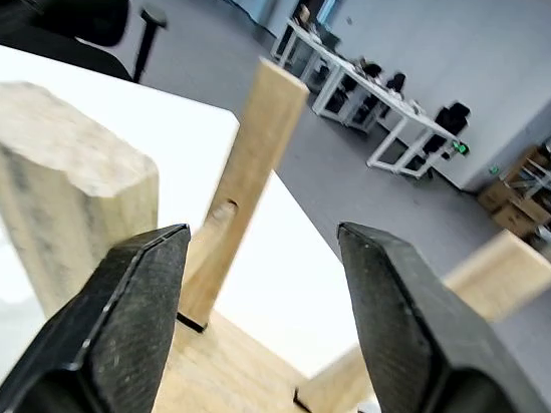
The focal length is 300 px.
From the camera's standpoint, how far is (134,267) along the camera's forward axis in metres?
0.064

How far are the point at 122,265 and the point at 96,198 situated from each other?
0.059 feet

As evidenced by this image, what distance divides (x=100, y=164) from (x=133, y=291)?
36 mm

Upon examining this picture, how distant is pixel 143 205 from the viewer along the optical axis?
0.273 feet

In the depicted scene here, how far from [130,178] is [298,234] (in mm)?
446

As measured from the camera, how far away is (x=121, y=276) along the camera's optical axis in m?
0.061

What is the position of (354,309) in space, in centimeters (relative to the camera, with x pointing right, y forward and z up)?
(2.3, 8.8, -3.0)

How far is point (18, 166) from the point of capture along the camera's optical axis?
0.076 metres

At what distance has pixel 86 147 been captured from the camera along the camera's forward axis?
0.080 meters

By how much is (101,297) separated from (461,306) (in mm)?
68

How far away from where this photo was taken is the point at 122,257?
0.067 meters

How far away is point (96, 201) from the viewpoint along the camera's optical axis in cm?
7.1

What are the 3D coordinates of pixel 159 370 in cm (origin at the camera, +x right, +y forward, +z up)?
(-2.9, 7.3, -4.0)

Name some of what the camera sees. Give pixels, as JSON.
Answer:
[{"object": "seat board", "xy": [240, 384]}]

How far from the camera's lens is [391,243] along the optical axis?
73 mm
